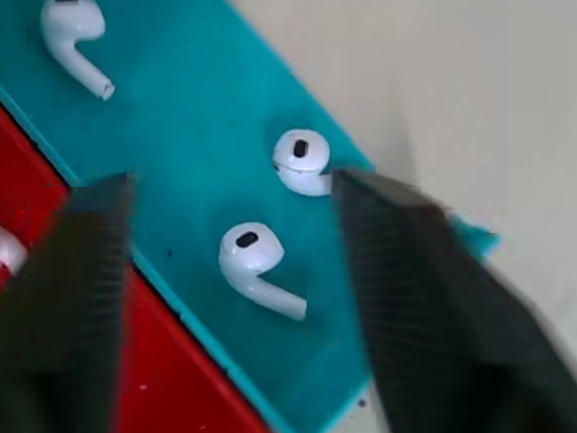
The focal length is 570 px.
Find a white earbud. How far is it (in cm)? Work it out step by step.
Location: (251, 248)
Opposite edges: (237, 226), (273, 309)
Size in the image = sqrt((273 - 237)^2 + (309 - 226)^2) = 90 px
True size ≈ 2.7 cm
Distance from the camera = focal length * true size / size in the image = 570 * 2.7 / 90 = 17.1 cm
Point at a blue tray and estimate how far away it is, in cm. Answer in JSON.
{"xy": [193, 120], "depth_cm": 19.9}
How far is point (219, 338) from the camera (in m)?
0.168
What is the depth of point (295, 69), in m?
0.217
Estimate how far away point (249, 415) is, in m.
0.156
